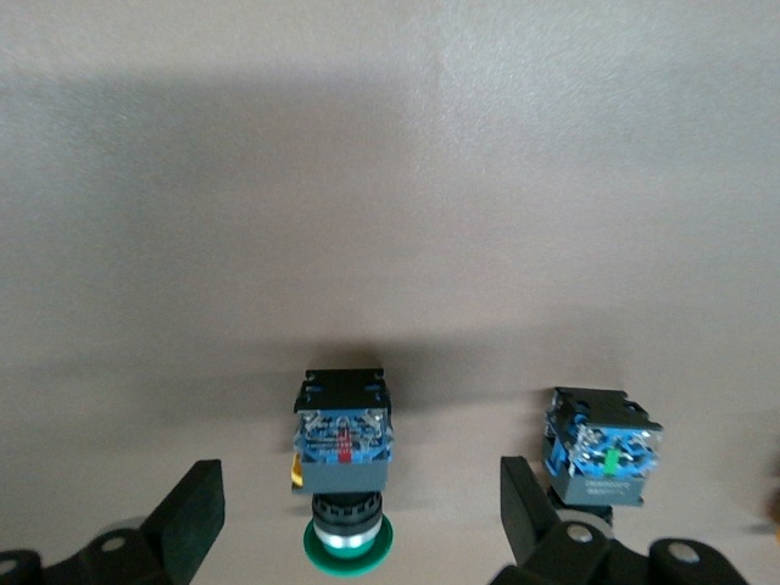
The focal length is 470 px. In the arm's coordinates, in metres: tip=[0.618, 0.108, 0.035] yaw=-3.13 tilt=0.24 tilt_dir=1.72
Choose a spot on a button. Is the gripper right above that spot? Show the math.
Button: pixel (347, 469)
Spot straight below the gripper: (362, 449)
Offset right in the image ~ -0.005 m
Offset up in the image ~ -0.010 m
Image right, in the arm's axes = (cos(yaw), sin(yaw)) = (cos(-3.13), sin(-3.13)) = (-1.000, -0.012)
Image up, in the arm's axes = (-sin(yaw), cos(yaw)) = (0.012, -1.000)
Move = offset right * image right + offset up * image up = -0.005 * (-1.000, -0.012) + (-0.010) * (0.012, -1.000) = (0.005, 0.010) m
Goal = tip + move = (0.618, 0.108) + (0.005, 0.010) = (0.623, 0.118) m
Distance to move = sqrt(0.005**2 + 0.010**2) = 0.011 m
Lined up (within 0.02 m)? 0.011 < 0.02, so yes
